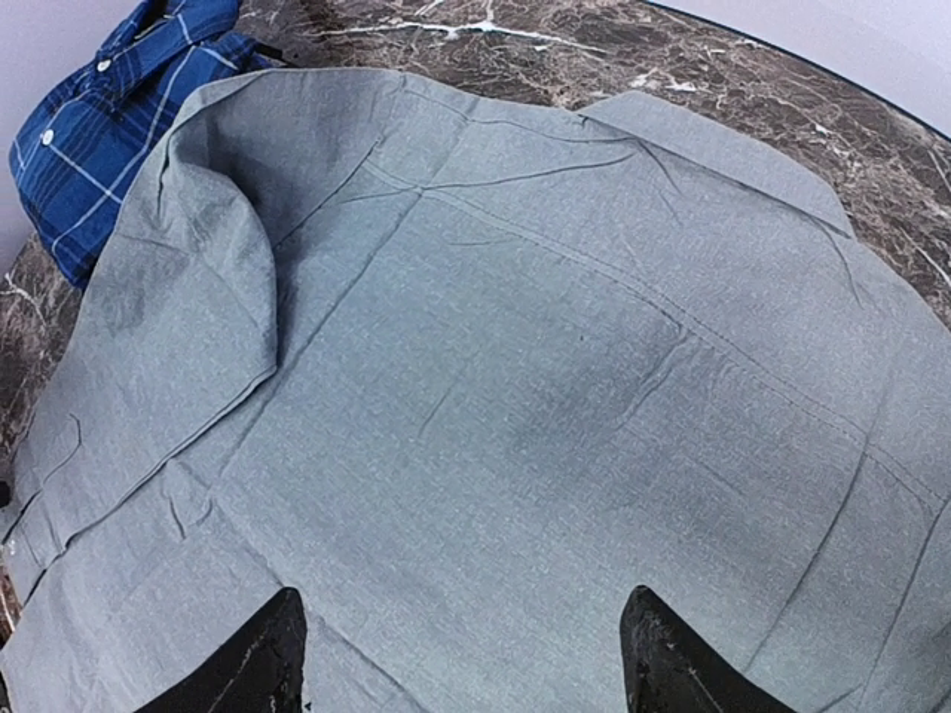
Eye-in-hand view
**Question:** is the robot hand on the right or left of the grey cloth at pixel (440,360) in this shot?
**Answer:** right

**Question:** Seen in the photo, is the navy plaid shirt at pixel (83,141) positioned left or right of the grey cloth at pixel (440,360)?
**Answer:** left

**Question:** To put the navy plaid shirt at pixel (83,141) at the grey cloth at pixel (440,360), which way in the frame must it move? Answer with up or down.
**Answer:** down

